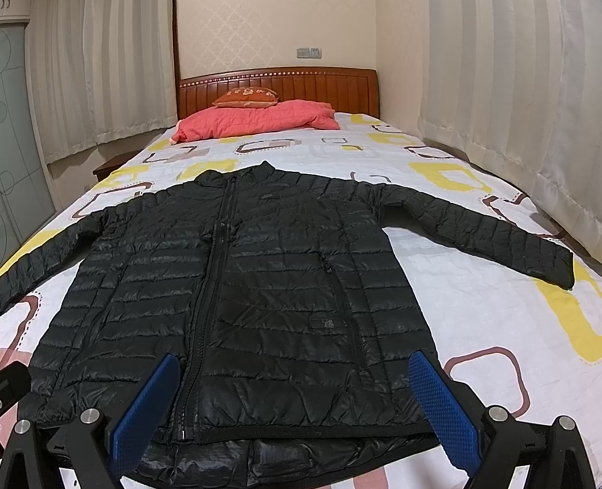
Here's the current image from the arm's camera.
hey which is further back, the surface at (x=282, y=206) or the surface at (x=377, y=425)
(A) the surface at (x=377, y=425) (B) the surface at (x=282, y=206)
B
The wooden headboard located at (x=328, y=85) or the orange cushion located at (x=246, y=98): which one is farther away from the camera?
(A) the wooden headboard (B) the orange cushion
A
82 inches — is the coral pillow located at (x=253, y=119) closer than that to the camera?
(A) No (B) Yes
B
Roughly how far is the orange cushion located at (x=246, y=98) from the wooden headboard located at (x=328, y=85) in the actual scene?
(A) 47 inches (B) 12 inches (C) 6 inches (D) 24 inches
D
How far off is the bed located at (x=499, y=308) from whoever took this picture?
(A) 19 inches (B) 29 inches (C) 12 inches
C
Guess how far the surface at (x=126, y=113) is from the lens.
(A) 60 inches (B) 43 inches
A
